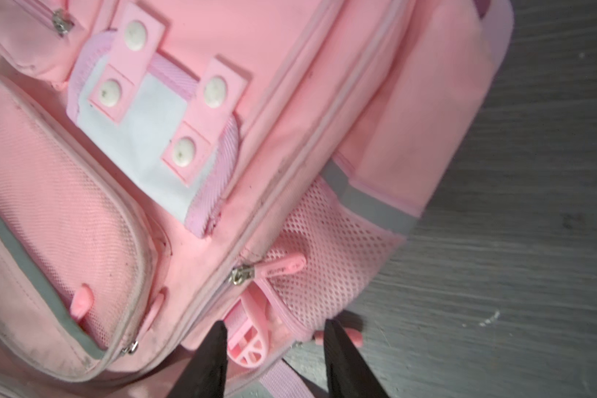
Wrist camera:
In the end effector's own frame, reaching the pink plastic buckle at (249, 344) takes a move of 1.5 cm to the left, 4.2 cm down and 2.3 cm forward.
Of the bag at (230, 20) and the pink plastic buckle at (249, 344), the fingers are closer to the pink plastic buckle.
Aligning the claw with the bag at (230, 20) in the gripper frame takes 2.0 cm to the left and 10.2 cm up.
